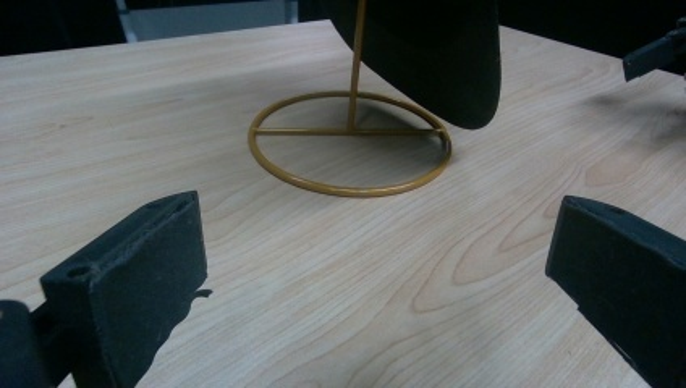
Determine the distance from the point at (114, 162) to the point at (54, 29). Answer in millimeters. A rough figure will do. 1495 mm
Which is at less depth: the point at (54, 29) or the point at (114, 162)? the point at (114, 162)
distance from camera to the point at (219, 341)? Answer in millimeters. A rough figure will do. 145 mm
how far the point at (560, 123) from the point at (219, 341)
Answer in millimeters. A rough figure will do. 336 mm
